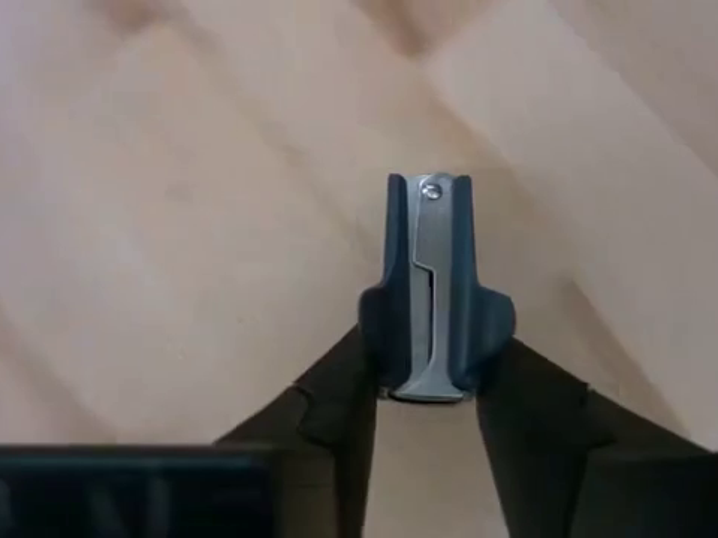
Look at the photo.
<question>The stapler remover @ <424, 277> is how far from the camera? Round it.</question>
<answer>4 inches</answer>
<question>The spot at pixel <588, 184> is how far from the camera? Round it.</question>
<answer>5 inches</answer>
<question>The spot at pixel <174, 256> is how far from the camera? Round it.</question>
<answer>5 inches</answer>
